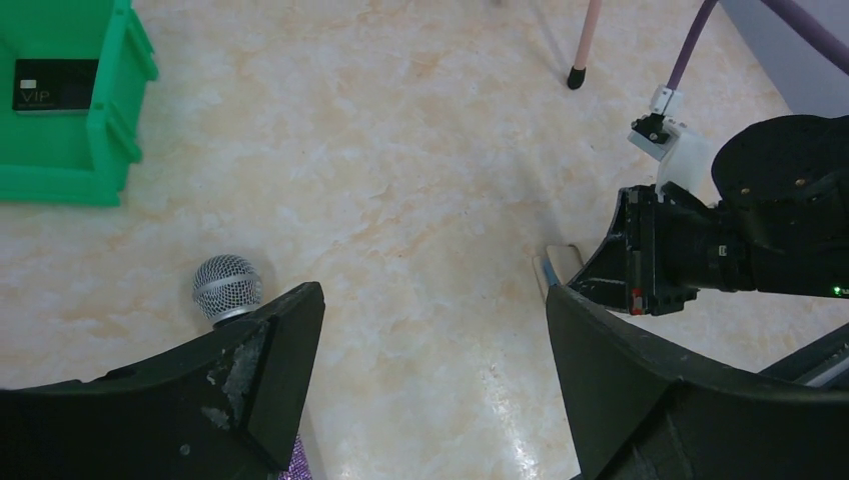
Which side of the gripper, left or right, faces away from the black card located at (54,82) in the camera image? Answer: right
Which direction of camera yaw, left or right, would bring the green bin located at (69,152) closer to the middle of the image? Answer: left
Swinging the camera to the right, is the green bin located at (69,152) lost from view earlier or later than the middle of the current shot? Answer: earlier
